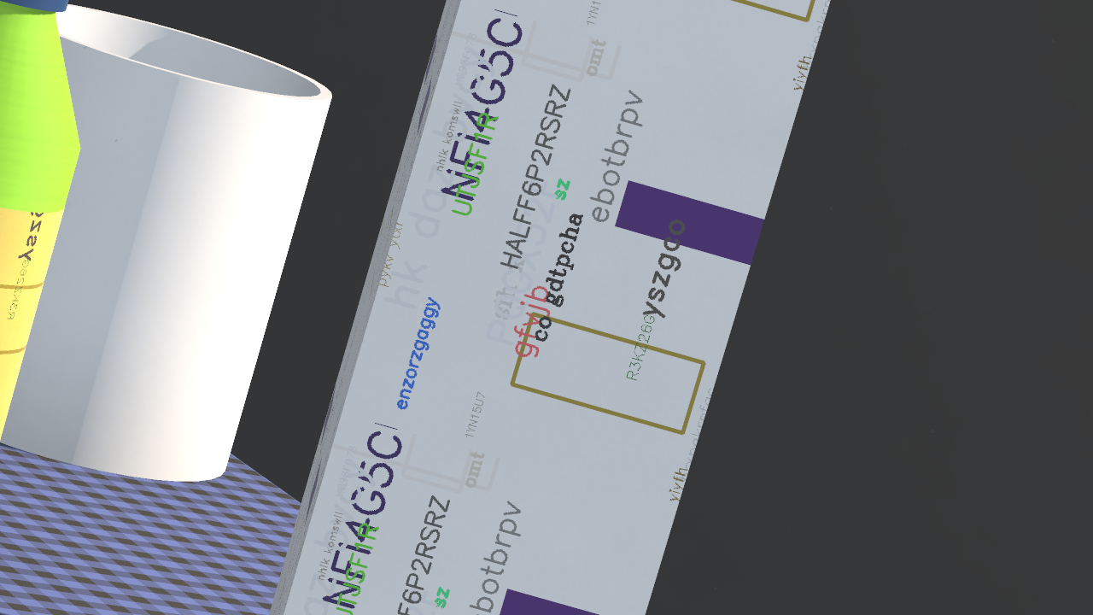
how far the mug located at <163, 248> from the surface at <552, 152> 33.1 centimeters
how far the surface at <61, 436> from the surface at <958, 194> 226.5 centimeters
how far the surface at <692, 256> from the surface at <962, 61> 255.7 centimeters
